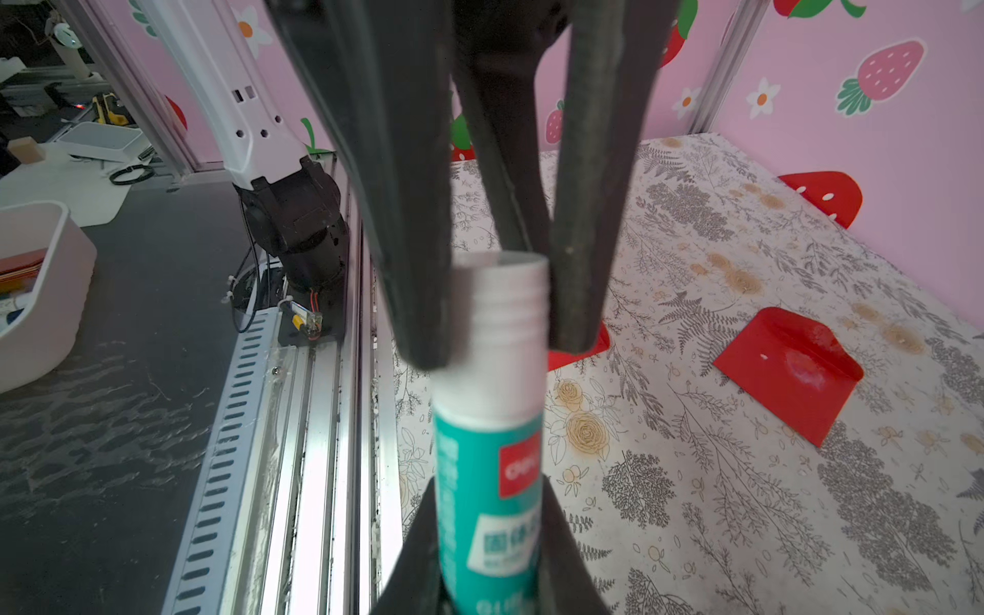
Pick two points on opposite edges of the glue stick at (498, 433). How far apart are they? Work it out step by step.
Physical size ~ 1.8 cm
Opposite edges: (435, 431), (540, 435)
Size in the image = sqrt((540 - 435)**2 + (435 - 431)**2) = 105 px
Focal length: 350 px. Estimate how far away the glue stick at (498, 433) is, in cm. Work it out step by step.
Depth = focal length * physical size / size in the image = 350 * 1.8 / 105 = 6.0 cm
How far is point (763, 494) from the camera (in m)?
0.294
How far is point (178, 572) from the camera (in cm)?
25.2
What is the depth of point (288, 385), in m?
0.347
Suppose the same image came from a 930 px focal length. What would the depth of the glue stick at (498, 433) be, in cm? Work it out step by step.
Depth = focal length * physical size / size in the image = 930 * 1.8 / 105 = 15.9 cm
